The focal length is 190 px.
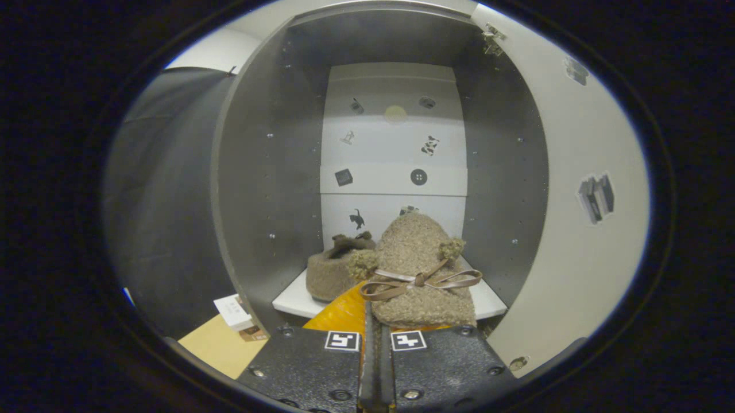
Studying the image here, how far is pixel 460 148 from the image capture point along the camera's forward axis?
0.40 metres

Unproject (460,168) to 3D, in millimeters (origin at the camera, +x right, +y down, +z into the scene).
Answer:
(211, -110, 403)

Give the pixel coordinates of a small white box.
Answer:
[232,310]

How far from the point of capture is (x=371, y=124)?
416mm

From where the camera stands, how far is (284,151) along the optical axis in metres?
0.27

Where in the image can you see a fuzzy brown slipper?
(336, 272)

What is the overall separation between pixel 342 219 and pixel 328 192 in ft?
0.28

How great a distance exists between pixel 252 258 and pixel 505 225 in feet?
1.19

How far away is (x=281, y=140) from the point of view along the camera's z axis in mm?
251

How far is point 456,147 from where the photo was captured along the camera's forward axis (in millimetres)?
398

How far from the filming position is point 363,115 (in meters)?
0.41

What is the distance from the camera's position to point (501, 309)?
0.560 feet

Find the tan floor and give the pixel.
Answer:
(221, 344)

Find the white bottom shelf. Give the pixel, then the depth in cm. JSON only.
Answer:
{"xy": [293, 301], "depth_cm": 21.1}

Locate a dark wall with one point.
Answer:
[166,201]

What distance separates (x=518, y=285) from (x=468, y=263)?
0.608 feet

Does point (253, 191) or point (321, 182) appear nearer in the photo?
point (253, 191)

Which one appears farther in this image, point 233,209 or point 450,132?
point 450,132

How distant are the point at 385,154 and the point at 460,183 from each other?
201 mm

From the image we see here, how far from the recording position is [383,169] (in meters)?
0.43

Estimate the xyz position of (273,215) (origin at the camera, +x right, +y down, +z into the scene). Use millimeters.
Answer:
(-145, 12, 243)

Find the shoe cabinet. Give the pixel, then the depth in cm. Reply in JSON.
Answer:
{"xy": [275, 172], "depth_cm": 24.6}

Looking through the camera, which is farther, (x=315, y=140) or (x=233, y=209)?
(x=315, y=140)
